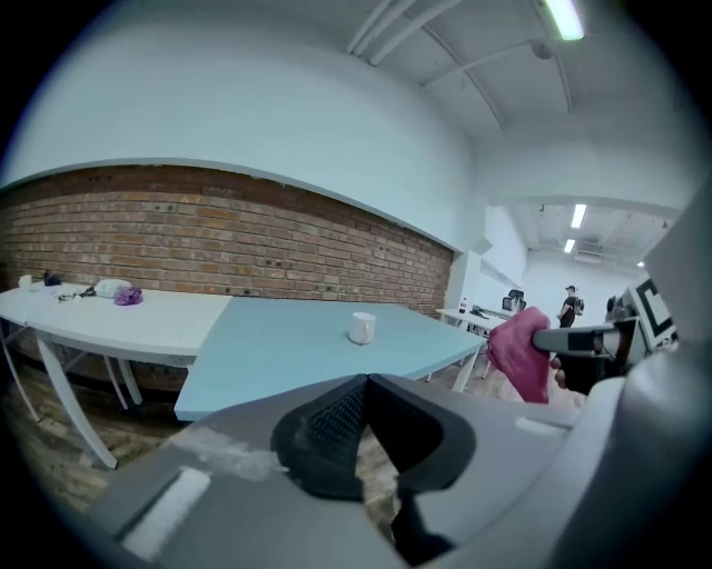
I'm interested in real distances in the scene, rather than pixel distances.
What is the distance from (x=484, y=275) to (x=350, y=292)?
2208 mm

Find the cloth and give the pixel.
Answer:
[521, 353]

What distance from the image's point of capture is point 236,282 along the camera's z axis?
30.06 inches

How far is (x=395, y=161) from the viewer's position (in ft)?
3.18

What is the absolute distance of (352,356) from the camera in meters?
0.45

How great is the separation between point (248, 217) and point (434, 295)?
5.501 feet

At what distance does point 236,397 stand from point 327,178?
963mm

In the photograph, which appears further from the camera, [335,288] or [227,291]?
[335,288]

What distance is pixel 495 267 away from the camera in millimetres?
2128

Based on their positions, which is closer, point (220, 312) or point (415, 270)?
point (220, 312)

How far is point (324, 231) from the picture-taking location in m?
0.97

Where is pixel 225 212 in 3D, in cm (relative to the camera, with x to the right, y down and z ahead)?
(-68.3, -38.7, 67.3)

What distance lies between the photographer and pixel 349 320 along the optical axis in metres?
0.76

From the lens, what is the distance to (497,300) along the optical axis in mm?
2722

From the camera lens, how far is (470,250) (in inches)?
61.18

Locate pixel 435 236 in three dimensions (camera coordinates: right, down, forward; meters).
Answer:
(0.629, -0.442, 1.294)

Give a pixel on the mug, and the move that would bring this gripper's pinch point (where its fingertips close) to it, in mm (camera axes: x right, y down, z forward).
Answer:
[363,329], offset (2, 72, 397)

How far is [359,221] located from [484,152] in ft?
6.05
